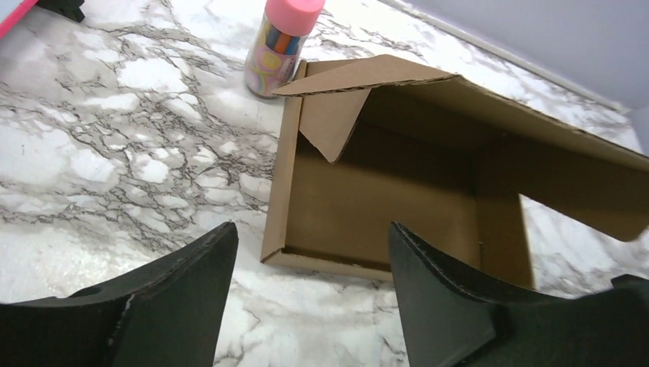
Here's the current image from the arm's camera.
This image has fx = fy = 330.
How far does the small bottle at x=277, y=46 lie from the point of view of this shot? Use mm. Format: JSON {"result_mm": 282}
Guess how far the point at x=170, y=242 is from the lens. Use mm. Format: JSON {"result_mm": 267}
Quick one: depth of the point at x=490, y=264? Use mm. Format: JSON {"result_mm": 364}
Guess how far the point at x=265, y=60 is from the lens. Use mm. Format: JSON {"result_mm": 299}
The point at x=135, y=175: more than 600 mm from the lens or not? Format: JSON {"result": false}
